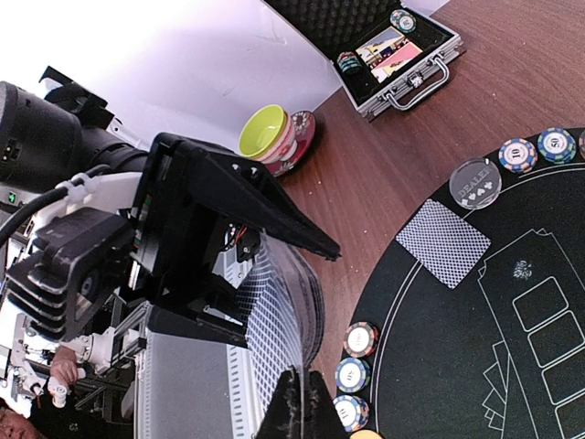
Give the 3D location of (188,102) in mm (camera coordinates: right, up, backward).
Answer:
(-241, 254, -632)

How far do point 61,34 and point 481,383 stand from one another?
87.3cm

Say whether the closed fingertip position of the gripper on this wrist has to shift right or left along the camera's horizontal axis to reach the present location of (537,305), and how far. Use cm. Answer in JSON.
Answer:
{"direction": "right", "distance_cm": 20.8}

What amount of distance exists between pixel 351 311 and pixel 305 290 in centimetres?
26.7

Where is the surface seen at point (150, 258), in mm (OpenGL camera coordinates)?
(-74, -21, -145)

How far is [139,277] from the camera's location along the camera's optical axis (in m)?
0.158

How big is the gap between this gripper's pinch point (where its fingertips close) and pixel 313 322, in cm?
2.2

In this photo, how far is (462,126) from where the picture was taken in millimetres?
344

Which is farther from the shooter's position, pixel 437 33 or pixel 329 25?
pixel 329 25

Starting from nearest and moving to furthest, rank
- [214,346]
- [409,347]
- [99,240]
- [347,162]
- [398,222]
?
[99,240]
[409,347]
[398,222]
[347,162]
[214,346]

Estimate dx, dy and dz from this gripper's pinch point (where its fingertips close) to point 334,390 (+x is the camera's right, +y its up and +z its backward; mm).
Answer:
(41, -144, -223)

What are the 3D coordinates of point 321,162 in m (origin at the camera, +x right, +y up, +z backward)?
(0.041, 0.092, -0.519)

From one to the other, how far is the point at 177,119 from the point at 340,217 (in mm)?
461

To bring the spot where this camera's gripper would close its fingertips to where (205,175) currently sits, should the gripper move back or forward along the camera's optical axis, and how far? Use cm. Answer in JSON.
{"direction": "forward", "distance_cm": 4.2}

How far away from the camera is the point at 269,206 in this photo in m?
0.139

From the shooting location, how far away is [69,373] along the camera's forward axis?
640 mm

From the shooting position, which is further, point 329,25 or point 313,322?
point 329,25

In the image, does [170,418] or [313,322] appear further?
[170,418]

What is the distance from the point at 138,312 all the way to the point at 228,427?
0.549 m

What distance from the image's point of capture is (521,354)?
199 millimetres

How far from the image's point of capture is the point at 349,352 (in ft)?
1.024

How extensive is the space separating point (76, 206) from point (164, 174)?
1.92 inches

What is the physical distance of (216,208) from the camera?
0.138 meters

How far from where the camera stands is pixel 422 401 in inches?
9.49

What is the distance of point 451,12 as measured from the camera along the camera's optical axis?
17.34 inches

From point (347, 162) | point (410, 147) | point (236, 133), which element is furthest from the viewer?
point (236, 133)

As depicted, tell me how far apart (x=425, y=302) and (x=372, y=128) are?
0.286 metres
